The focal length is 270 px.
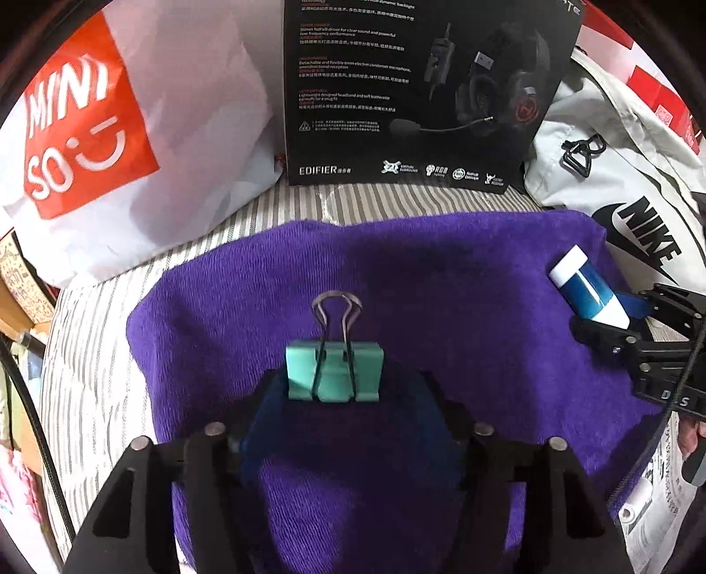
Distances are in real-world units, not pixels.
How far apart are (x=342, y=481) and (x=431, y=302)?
4.12 inches

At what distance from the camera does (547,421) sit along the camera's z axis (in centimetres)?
11.8

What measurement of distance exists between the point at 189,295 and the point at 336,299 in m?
0.074

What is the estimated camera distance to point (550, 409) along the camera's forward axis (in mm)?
121

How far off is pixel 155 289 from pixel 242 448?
88 mm

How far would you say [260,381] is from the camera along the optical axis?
0.323ft

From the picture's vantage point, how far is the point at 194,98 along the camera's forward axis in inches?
3.07

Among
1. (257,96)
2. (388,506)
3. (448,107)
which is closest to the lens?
(388,506)

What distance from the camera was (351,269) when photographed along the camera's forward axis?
138 millimetres

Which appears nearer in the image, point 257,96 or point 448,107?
point 257,96

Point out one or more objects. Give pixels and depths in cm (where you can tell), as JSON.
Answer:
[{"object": "teal binder clip", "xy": [334, 372], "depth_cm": 11.2}, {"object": "black Edifier headset box", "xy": [424, 88], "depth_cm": 13.1}, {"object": "striped sheet", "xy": [88, 353]}, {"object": "white Miniso bag", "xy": [110, 133]}, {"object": "purple towel", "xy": [441, 287], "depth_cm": 15.3}]

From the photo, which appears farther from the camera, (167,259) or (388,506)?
(167,259)

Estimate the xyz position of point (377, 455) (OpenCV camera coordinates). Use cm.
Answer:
(1.3, 6.7, 11.0)

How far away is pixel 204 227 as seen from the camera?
0.507 ft

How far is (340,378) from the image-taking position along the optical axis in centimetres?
11.4

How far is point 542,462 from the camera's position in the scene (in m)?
0.057

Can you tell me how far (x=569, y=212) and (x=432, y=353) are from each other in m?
0.187

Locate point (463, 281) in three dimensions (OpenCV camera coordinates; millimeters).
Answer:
(71, -16, 157)
